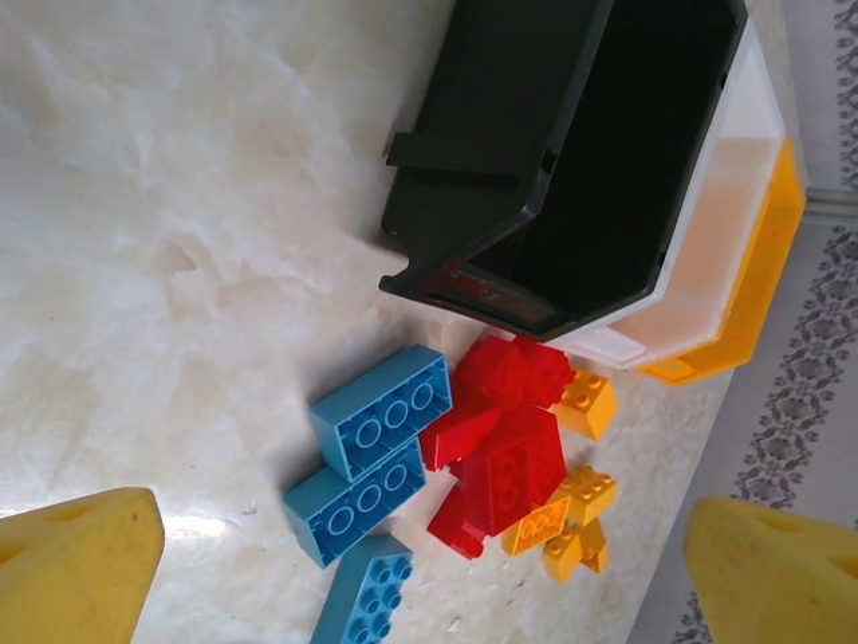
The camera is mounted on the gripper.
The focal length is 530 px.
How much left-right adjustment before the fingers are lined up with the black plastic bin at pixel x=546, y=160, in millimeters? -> right by 39 millimeters
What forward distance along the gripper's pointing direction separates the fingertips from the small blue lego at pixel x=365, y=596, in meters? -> approx. 0.104 meters
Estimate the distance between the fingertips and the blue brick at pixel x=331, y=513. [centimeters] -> approx. 14.3 centimeters
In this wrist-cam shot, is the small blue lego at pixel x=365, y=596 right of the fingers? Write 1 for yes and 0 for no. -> 0
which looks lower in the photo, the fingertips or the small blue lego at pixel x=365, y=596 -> the small blue lego at pixel x=365, y=596
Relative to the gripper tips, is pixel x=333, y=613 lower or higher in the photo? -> lower
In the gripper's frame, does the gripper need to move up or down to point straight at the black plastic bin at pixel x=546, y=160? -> up
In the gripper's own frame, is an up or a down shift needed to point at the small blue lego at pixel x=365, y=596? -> down
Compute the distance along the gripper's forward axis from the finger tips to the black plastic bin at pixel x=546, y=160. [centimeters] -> approx. 10.7 centimeters
